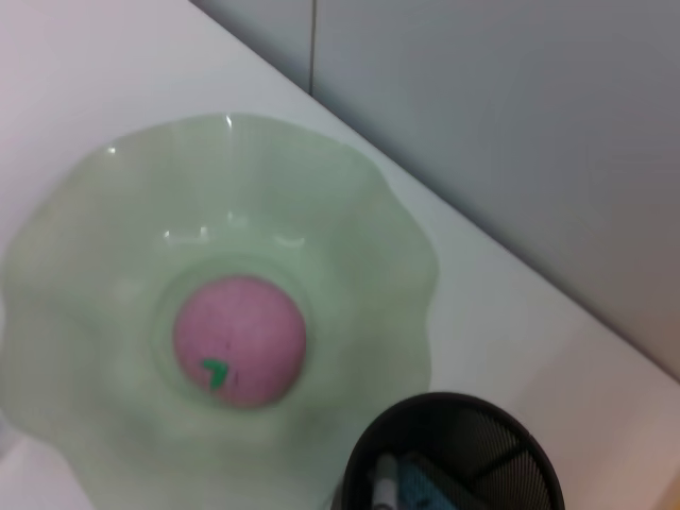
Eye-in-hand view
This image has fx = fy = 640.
<question>Camera-to-surface at [264, 107] range (cm)?</question>
<answer>That's 44 cm.</answer>
<question>Please estimate how far the surface at [136, 346] lies from the surface at [264, 107]. Give it in cm.</question>
<answer>Around 18 cm, point to point.</answer>
<question>Depth of the surface at [101, 258] from the viewer (cm)?</question>
<answer>The camera is 35 cm from the surface at [101, 258].</answer>
<question>What's the camera depth reading for the surface at [136, 346] (cm)?</question>
<answer>It's about 35 cm away.</answer>
